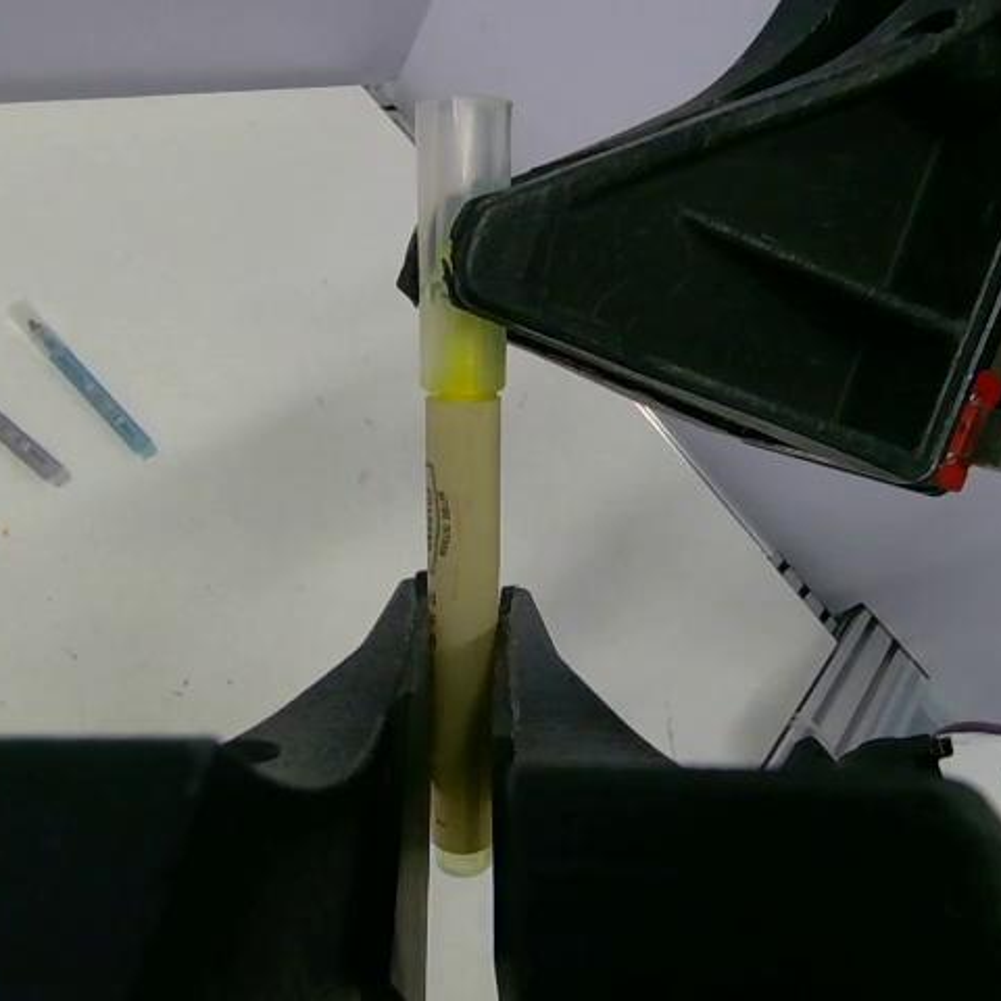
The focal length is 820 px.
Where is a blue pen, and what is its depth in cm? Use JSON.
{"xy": [26, 318], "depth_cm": 48.3}
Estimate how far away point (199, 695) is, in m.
0.425
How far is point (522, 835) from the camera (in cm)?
4.5
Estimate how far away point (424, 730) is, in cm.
10.9
